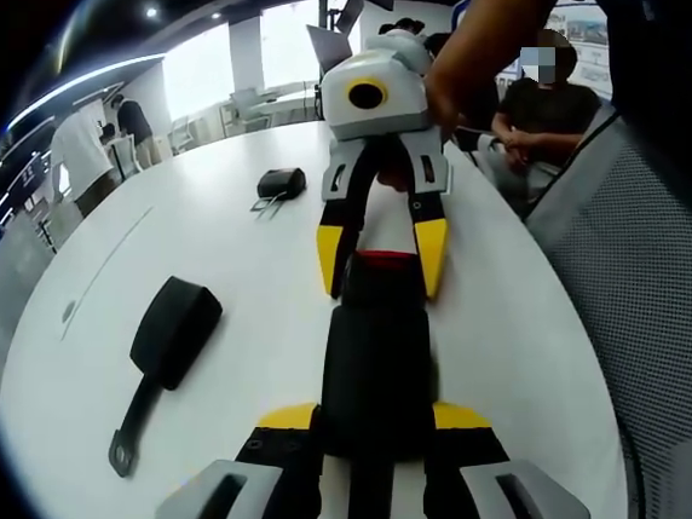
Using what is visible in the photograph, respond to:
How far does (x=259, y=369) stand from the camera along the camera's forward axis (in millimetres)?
137

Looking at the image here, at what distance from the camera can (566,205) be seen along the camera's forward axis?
0.607ft

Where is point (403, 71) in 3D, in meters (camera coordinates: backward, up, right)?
(-0.133, 0.125, 0.034)

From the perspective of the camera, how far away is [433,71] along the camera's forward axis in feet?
0.618

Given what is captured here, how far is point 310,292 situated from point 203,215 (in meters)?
0.212

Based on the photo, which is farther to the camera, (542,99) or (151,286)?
(542,99)

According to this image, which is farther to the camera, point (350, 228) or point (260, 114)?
point (260, 114)

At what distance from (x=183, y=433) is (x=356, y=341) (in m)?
0.123

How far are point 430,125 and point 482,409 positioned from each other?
19.5 cm

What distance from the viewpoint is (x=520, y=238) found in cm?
20.8

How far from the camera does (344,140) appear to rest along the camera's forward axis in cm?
19.7

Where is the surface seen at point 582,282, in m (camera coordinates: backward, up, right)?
(-0.157, -0.015, 0.213)

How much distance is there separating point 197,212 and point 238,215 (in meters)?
0.084

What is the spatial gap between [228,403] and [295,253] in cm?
13.0

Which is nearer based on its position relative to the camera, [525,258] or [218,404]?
[218,404]

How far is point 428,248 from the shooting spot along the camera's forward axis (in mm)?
149

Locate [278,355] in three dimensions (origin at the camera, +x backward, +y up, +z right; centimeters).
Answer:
(-14.4, -5.7, -4.2)

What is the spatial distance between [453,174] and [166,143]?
4.141m

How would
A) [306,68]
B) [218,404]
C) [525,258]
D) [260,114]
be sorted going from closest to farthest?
[218,404]
[525,258]
[260,114]
[306,68]

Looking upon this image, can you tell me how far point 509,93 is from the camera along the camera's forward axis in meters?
0.811

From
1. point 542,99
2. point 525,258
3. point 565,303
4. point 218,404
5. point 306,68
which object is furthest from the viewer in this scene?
point 306,68

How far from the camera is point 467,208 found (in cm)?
24.9

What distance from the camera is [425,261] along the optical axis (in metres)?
0.149
